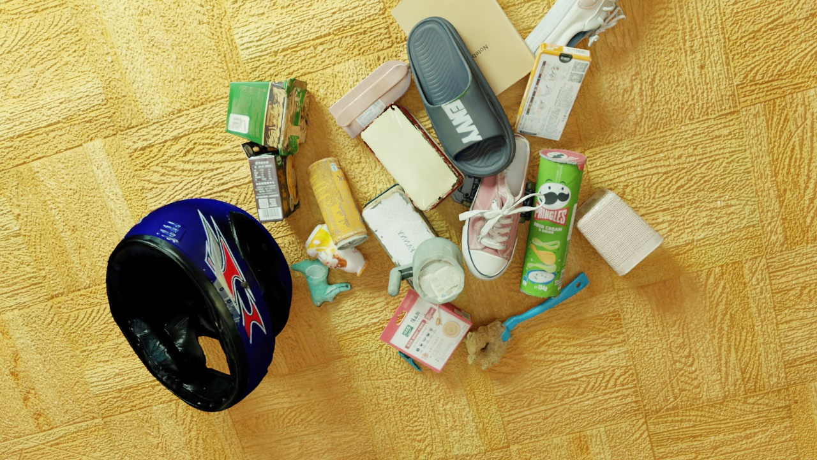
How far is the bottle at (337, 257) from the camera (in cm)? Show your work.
Edges: (310, 234), (361, 273)
Real size across the view ≈ 11.0 cm
Size in the image = √((361 - 310)² + (273 - 234)²) = 64 px
Focal length ≈ 590 px
Distance = focal length · real size / size in the image = 590 · 11.0 / 64 = 101.4 cm
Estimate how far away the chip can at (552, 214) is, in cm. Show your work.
Edges: (564, 149), (541, 297)
Real size across the view ≈ 23.9 cm
Size in the image = √((564 - 541)² + (297 - 149)²) = 150 px
Distance = focal length · real size / size in the image = 590 · 23.9 / 150 = 94.0 cm
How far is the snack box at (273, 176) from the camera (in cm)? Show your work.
Edges: (250, 141), (270, 222)
Real size across the view ≈ 13.5 cm
Size in the image = √((270 - 250)² + (222 - 141)²) = 83 px
Distance = focal length · real size / size in the image = 590 · 13.5 / 83 = 96.0 cm
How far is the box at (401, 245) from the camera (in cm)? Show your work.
Edges: (380, 193), (413, 286)
Real size across the view ≈ 16.7 cm
Size in the image = √((413 - 380)² + (286 - 193)²) = 99 px
Distance = focal length · real size / size in the image = 590 · 16.7 / 99 = 99.5 cm
